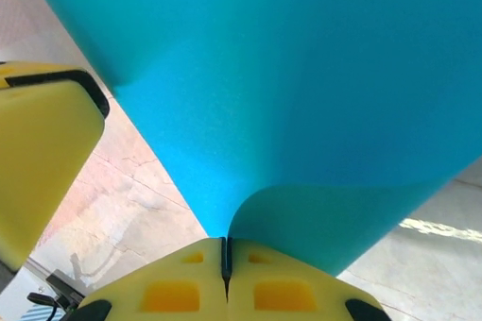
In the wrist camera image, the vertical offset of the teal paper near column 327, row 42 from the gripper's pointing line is fifty-six millimetres up.
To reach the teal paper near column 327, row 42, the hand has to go right.
